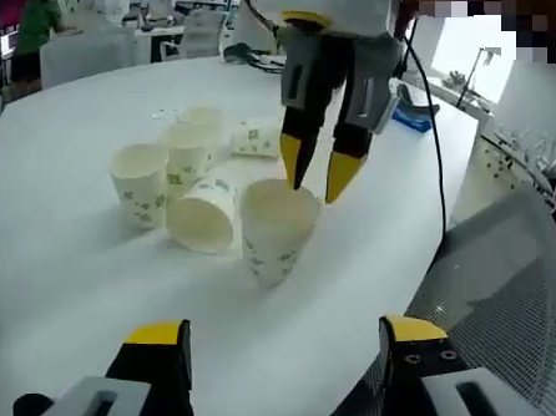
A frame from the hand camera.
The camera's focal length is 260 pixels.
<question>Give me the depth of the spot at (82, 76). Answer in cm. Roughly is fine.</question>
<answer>72</answer>
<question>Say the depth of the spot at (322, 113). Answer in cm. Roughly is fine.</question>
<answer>19</answer>
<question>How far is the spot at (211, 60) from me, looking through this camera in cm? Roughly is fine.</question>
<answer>106</answer>
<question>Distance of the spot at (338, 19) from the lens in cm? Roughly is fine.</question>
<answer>10</answer>
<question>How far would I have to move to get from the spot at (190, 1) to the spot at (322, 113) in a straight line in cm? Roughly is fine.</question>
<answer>564</answer>
